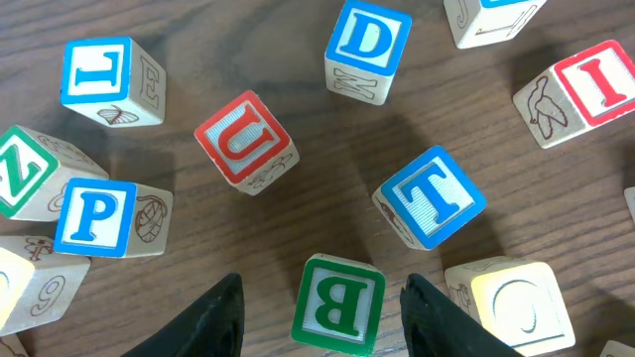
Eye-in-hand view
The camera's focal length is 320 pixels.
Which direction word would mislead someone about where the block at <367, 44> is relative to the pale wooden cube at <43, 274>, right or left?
left
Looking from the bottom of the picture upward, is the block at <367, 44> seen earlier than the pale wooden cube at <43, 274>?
no
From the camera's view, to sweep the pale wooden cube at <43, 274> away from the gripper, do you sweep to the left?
yes
